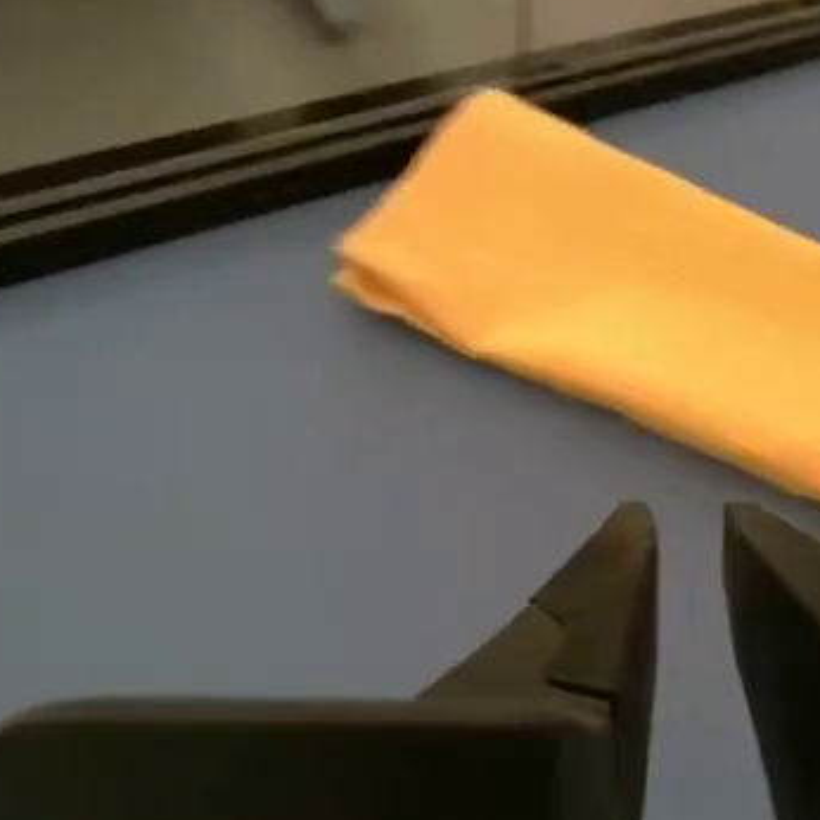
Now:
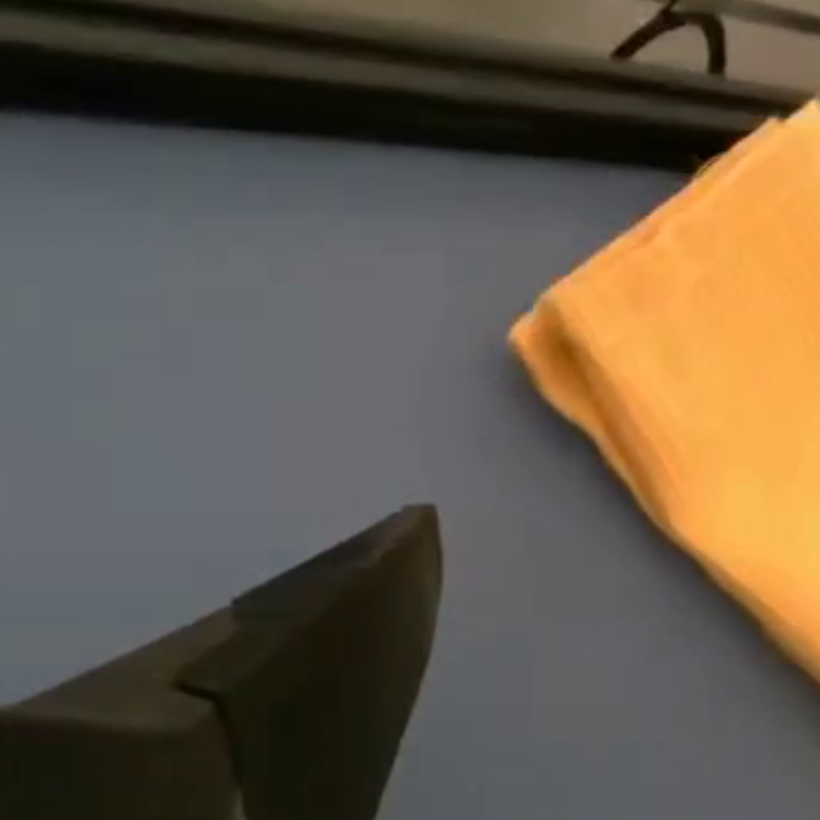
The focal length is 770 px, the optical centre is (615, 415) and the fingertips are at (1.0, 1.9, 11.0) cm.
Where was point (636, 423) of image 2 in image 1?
[429, 302]
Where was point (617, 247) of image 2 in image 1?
[373, 210]
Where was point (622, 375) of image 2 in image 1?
[407, 278]
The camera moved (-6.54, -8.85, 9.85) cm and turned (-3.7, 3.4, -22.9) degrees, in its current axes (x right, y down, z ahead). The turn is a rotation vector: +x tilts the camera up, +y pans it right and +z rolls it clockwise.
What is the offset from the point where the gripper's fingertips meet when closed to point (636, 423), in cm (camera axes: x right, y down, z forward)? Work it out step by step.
Match in image 1: (429, 302)
Lens distortion: small
Without the rotation = (429, 302) rotated by (3.7, -3.4, 22.9) degrees = (449, 175)
Shift in y = 175 − 423 = -248 px
Pixels from centre = 175 − 415 = -240 px
Depth = (focal length × move down − pixels from centre × move ahead) ÷ shift = (770 × (-8.85) − (-240) × 9.85) ÷ (-248) = (-6814.5 − (-2364)) ÷ (-248) = -4450.5 ÷ (-248) = 17.9 cm
Right of the camera = (x − centre x) × depth ÷ focal length = (636 − 615) × 17.9 ÷ 770 = 0.5 cm
Down from the camera = (y − centre y) × depth ÷ focal length = (423 − 415) × 17.9 ÷ 770 = 0.2 cm
From the fingertips = (right, down, depth) − fingertips = (0.5, 0.2, 17.9) − (1.0, 1.9, 11.0) = (-0.5, -1.7, 6.9) cm
Would closing now pinch that exact spot? no
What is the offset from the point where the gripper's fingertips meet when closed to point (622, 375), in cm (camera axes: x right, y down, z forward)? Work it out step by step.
Match in image 1: (407, 278)
Lens distortion: small
Without the rotation = (407, 278) rotated by (3.7, -3.4, 22.9) degrees = (437, 143)
Shift in y = 143 − 375 = -232 px
Pixels from centre = 143 − 415 = -272 px
Depth = (focal length × move down − pixels from centre × move ahead) ÷ shift = (770 × (-8.85) − (-272) × 9.85) ÷ (-232) = (-6814.5 − (-2679.2)) ÷ (-232) = -4135.3 ÷ (-232) = 17.8 cm
Right of the camera = (x − centre x) × depth ÷ focal length = (622 − 615) × 17.8 ÷ 770 = 0.2 cm
Down from the camera = (y − centre y) × depth ÷ focal length = (375 − 415) × 17.8 ÷ 770 = -0.9 cm
From the fingertips = (right, down, depth) − fingertips = (0.2, -0.9, 17.8) − (1.0, 1.9, 11.0) = (-0.8, -2.8, 6.8) cm
Would closing now pinch that exact spot? no
